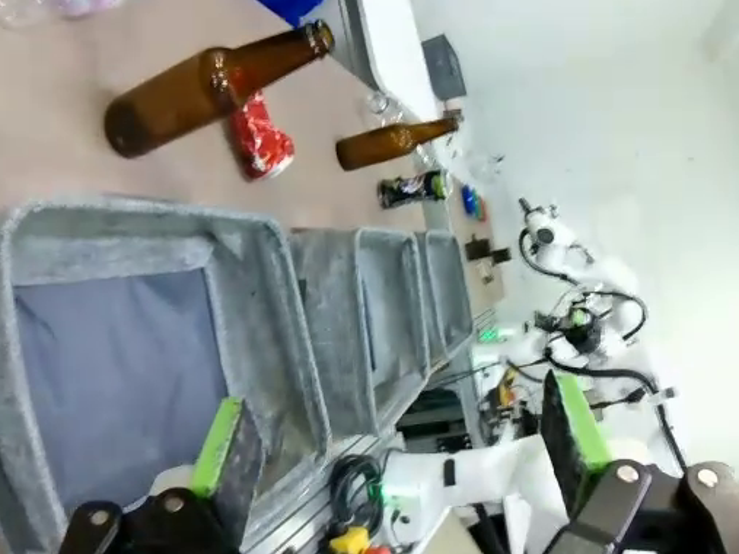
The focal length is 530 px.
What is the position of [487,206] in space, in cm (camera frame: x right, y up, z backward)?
(71.9, 42.9, -314.1)

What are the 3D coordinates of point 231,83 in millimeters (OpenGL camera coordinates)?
(-96, 132, -337)

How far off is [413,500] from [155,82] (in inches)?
35.43

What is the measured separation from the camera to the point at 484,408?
2.150m

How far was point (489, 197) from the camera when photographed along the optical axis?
130.18 inches

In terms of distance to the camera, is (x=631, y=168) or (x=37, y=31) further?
(x=631, y=168)

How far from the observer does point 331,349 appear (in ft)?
1.688

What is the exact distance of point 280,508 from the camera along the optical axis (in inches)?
14.14

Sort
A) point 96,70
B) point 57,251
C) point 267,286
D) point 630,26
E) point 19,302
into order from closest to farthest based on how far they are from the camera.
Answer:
point 19,302, point 57,251, point 96,70, point 267,286, point 630,26

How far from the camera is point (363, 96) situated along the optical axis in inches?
39.44

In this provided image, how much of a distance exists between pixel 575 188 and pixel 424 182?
298.6cm

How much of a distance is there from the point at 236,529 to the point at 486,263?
2.515 metres

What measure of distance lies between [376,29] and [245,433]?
1293mm

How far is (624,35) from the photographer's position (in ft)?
9.957

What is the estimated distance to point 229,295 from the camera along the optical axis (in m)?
0.468

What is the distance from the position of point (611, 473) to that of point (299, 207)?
0.598 meters

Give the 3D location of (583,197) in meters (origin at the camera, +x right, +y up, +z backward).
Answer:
(1.531, 0.561, -3.531)

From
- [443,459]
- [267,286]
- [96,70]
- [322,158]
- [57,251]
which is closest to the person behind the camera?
[57,251]

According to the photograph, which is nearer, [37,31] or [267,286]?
[37,31]

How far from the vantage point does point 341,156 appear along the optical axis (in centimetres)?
81.7

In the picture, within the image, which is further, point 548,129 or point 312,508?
point 548,129

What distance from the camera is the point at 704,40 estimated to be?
297.9cm

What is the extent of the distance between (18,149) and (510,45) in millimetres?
3480
